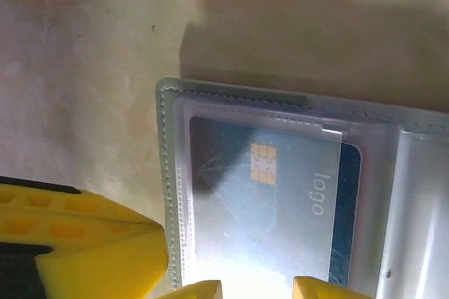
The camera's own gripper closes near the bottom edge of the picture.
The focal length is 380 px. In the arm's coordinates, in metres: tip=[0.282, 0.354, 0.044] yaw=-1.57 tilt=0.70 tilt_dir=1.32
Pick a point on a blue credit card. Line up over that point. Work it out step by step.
Blue credit card: at (274, 192)
Where the gripper would land: (296, 264)
Offset right in the picture ~ -0.007 m
Offset up in the picture ~ 0.020 m
Picture right, in the arm's axes = (cos(yaw), sin(yaw)) = (cos(-1.57), sin(-1.57)) = (0.001, -1.000)
Picture up, in the arm's axes = (-sin(yaw), cos(yaw)) = (1.000, 0.001)
Move = offset right * picture right + offset up * picture up = -0.007 * (0.001, -1.000) + 0.020 * (1.000, 0.001) = (0.020, 0.007) m
Goal = tip + move = (0.282, 0.354) + (0.020, 0.007) = (0.302, 0.361) m
Length of the move = sqrt(0.020**2 + 0.007**2) = 0.021 m
Lined up before the move (within 0.02 m)? 0.021 >= 0.02, so no
